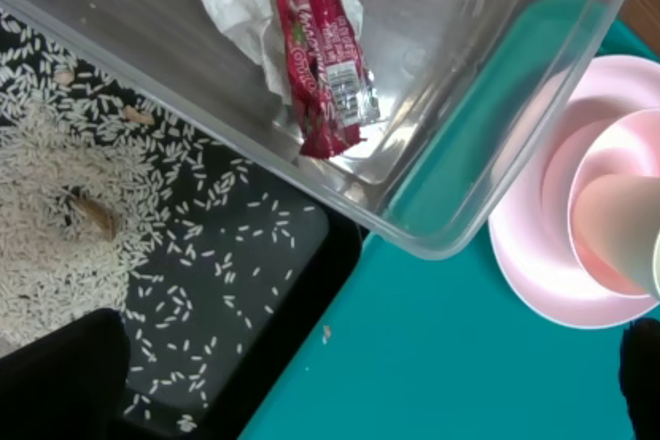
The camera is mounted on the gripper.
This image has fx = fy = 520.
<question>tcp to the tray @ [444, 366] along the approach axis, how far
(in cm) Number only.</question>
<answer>18.0</answer>
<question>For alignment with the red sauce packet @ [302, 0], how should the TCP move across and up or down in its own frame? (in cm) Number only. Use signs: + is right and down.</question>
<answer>(-3.6, -3.0)</answer>
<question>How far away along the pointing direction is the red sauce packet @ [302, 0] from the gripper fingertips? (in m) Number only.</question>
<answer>0.183</answer>
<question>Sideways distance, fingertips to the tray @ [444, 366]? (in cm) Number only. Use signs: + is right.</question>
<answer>4.5</answer>
